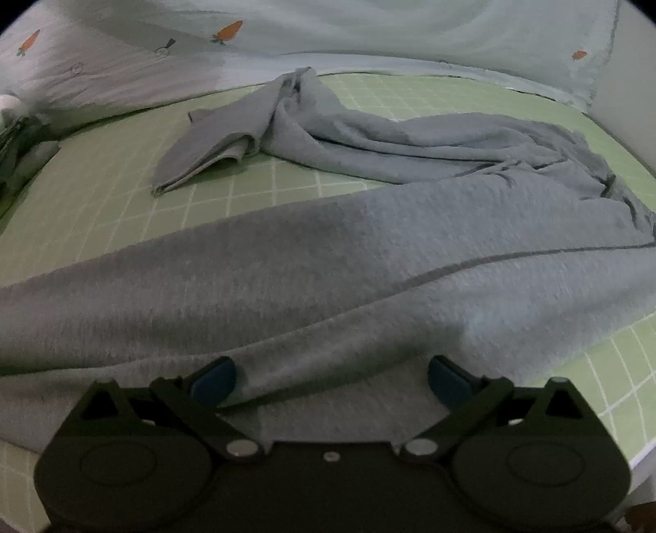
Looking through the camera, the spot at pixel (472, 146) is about 11.2 in away.
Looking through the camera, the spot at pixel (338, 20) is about 15.3 in away.
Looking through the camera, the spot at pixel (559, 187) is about 9.4 in away.
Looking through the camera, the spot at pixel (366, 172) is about 9.8 in away.
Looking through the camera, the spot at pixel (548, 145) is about 12.3 in away.
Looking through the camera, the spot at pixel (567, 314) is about 6.5 in away.
